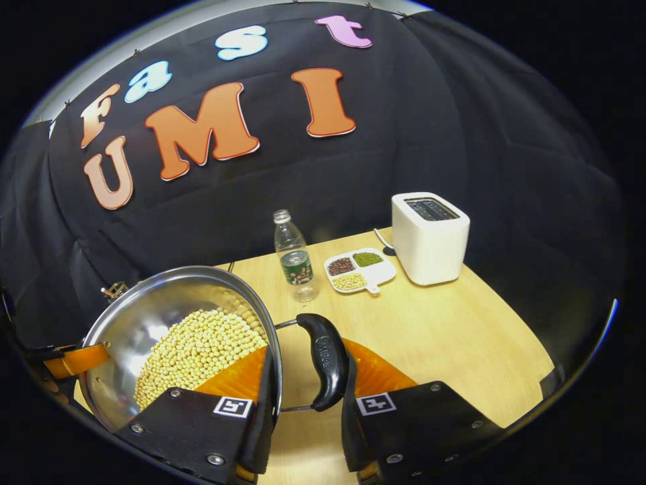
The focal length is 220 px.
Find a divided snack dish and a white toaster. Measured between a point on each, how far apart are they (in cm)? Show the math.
Divided snack dish: pixel (379, 271), depth ~ 47.6 cm
White toaster: pixel (430, 223), depth ~ 34.4 cm
Offset across the image ~ 12.7 cm
Depth offset = 47.6 - 34.4 = 13.2 cm
Straight-line distance = sqrt(offset across the image**2 + depth offset**2) = sqrt(12.7**2 + 13.2**2) = 18.3 cm
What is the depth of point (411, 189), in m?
0.705
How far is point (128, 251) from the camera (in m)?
0.719
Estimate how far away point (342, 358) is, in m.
0.104
